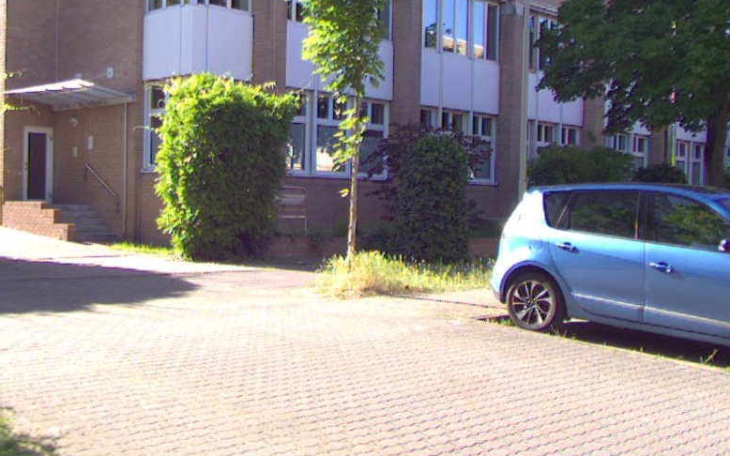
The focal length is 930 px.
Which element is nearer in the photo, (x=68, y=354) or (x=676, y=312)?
(x=68, y=354)

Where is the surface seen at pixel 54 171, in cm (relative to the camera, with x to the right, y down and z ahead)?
(-855, -151, 2477)

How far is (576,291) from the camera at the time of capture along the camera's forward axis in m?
10.3

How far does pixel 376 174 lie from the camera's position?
1039 inches

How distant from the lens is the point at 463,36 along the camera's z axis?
30.1m

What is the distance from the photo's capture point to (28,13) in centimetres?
2388

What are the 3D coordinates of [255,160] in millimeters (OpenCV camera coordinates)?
(-2087, -1217, 17569)

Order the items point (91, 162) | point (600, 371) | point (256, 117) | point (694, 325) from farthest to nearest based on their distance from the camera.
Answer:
point (91, 162)
point (256, 117)
point (694, 325)
point (600, 371)

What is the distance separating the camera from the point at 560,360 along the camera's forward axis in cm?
836

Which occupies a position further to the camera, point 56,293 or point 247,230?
point 247,230

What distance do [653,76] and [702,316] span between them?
11.8 metres

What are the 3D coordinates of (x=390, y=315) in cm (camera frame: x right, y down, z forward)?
(25, 90, 1015)

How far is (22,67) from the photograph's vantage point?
23.8 metres

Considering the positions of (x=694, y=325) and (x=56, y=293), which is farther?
(x=56, y=293)

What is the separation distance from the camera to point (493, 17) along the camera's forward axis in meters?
31.4

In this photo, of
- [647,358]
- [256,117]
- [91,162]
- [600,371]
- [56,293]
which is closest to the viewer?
[600,371]

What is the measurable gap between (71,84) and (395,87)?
930 centimetres

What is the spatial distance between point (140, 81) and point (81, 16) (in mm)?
3186

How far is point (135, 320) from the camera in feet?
28.5

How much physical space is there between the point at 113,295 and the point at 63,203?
13360 millimetres

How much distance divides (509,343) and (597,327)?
2.33m

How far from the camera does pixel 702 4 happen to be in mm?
19482

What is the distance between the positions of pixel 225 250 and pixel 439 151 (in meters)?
4.79
